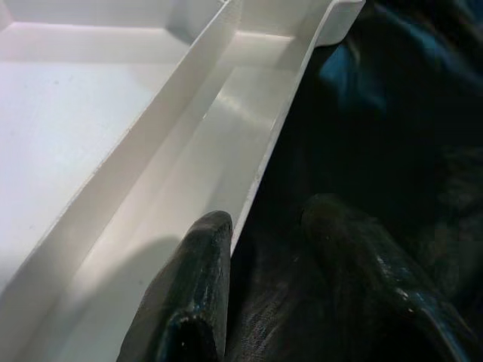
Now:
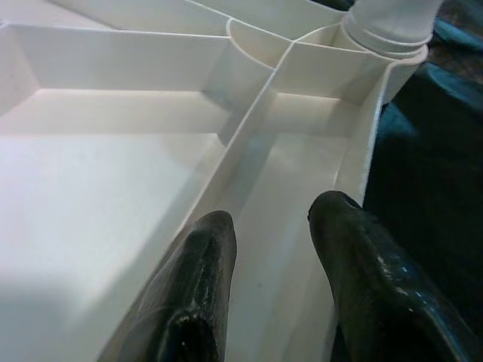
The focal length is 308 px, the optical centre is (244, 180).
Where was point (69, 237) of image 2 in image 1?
out of view
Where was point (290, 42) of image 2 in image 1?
out of view
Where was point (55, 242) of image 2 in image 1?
out of view
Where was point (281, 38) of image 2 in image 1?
out of view
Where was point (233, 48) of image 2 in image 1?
out of view
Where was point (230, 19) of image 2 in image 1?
out of view
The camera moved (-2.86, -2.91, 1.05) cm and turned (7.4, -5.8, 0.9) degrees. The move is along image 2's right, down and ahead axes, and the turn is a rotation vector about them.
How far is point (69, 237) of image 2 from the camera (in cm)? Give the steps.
Same point in image 1: out of view, so can't triangulate
Depth ≈ 12.1 cm
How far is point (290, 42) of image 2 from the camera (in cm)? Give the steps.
Same point in image 1: out of view, so can't triangulate
Depth ≈ 18.0 cm
